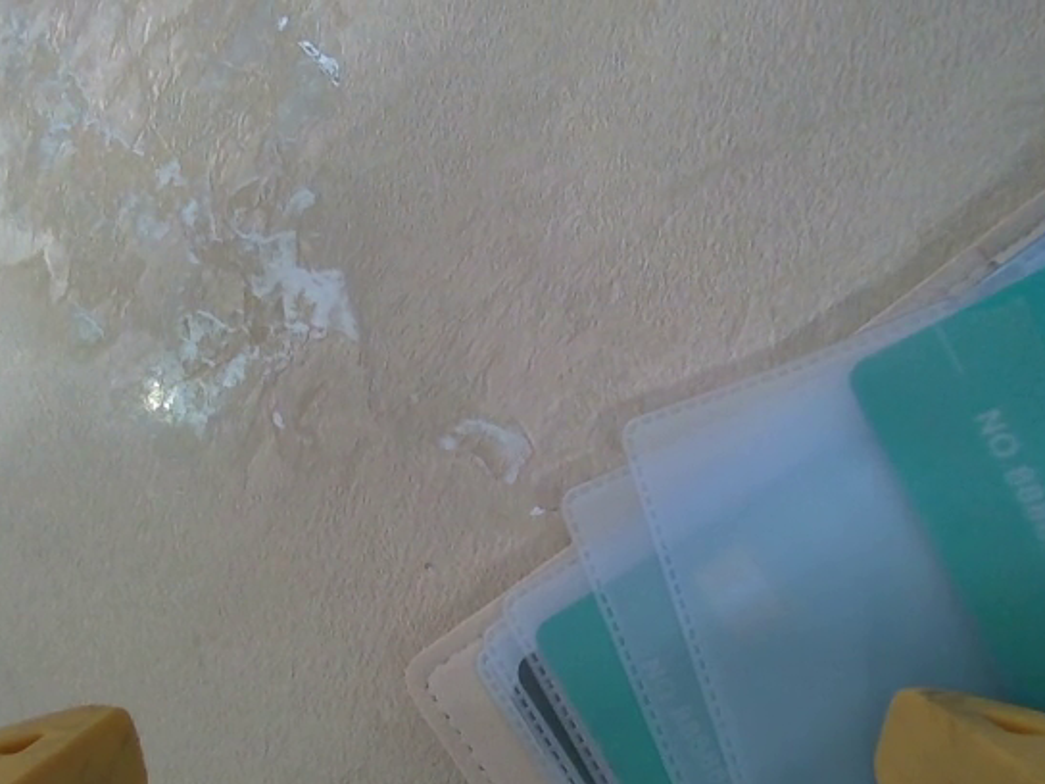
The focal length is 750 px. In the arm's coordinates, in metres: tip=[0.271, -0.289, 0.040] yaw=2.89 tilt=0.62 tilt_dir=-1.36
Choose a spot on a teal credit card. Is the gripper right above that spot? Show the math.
Teal credit card: at (990, 408)
Where the gripper would land: (545, 693)
Offset right in the image ≈ 0.058 m
Offset up in the image ≈ 0.040 m
Image right, in the arm's axes = (cos(yaw), sin(yaw)) = (cos(2.89), sin(2.89)) = (-0.969, 0.249)
Image up, in the arm's axes = (-sin(yaw), cos(yaw)) = (-0.249, -0.969)
Move = offset right · image right + offset up · image up = 0.058 · (-0.969, 0.249) + 0.040 · (-0.249, -0.969) = (-0.066, -0.024) m
Target = tip + move = (0.271, -0.289) + (-0.066, -0.024) = (0.205, -0.313) m
Length of the move = √((-0.066)² + (-0.024)²) = 0.070 m
Lined up (within 0.02 m)? 0.070 ≥ 0.02, so no
